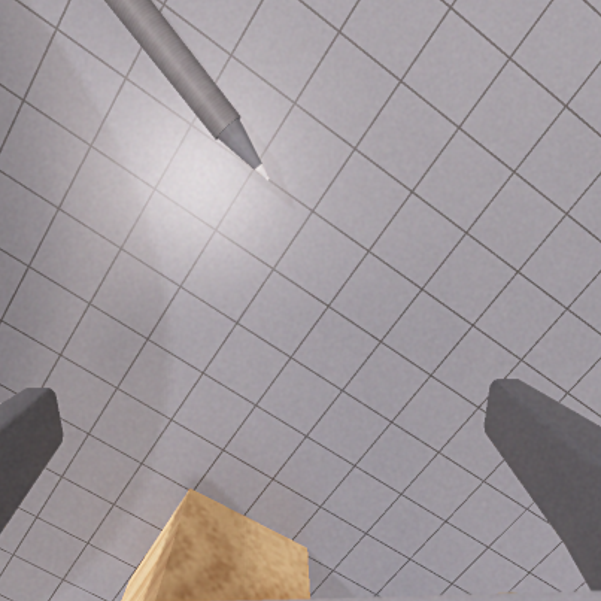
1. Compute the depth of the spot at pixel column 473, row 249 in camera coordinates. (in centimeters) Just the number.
11.9
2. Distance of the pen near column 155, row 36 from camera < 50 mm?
no
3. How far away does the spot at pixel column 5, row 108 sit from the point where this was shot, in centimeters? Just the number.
10.8
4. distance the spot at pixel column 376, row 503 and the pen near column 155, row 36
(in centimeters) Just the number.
12.5
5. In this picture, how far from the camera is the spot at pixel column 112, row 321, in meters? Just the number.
0.120
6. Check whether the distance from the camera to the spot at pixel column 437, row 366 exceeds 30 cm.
no
